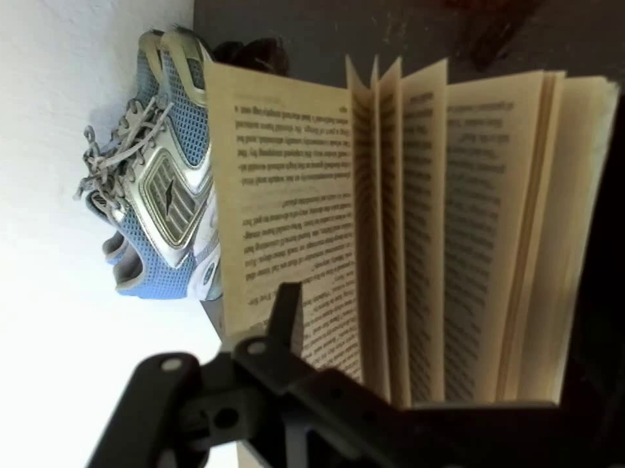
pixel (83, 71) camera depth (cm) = 58.0
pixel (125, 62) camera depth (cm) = 59.7
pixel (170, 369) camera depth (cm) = 10.7
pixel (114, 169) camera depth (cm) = 46.3
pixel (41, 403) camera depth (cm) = 74.2
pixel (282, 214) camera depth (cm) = 17.5
